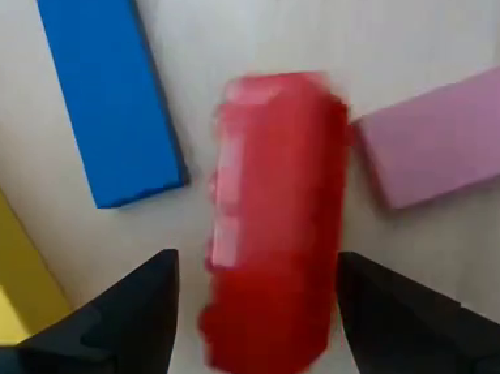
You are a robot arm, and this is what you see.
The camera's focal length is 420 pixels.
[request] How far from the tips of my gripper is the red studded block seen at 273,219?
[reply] 24 mm
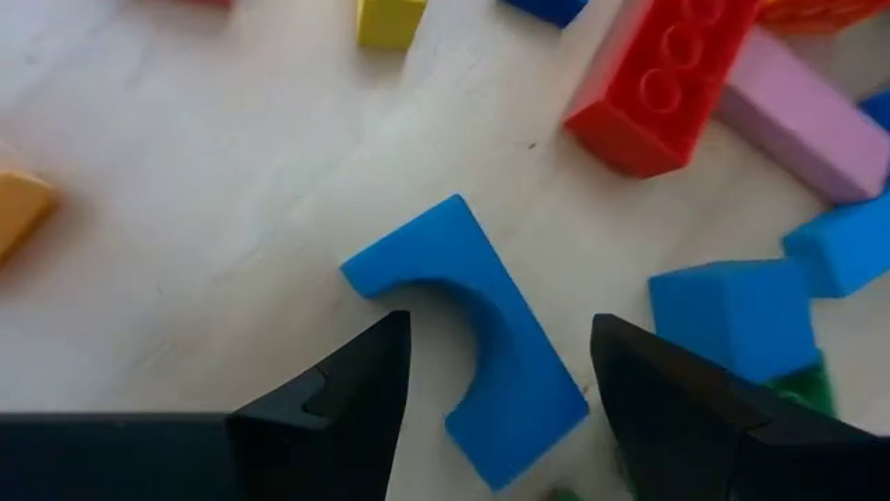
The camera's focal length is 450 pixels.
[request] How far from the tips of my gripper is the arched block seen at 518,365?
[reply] 10 mm
